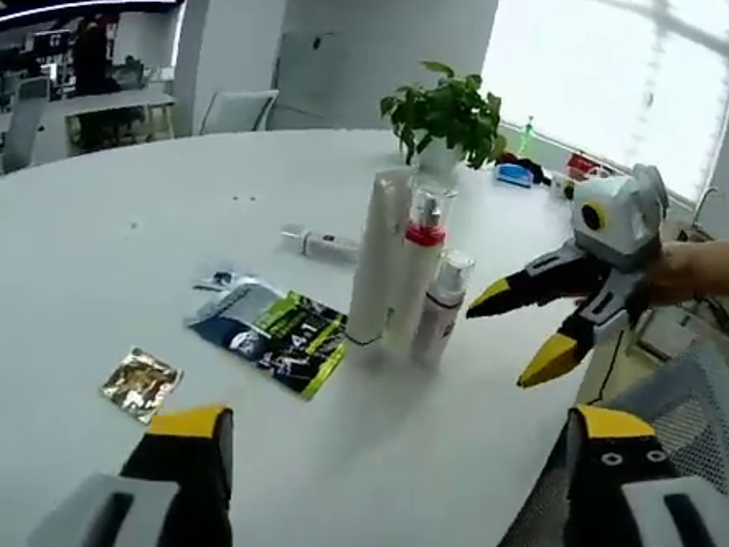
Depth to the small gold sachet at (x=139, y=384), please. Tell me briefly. Around 25.3cm.
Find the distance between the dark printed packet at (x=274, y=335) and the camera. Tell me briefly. Looks like 33.8cm.
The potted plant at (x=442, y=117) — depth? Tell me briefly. 85.5cm or so.
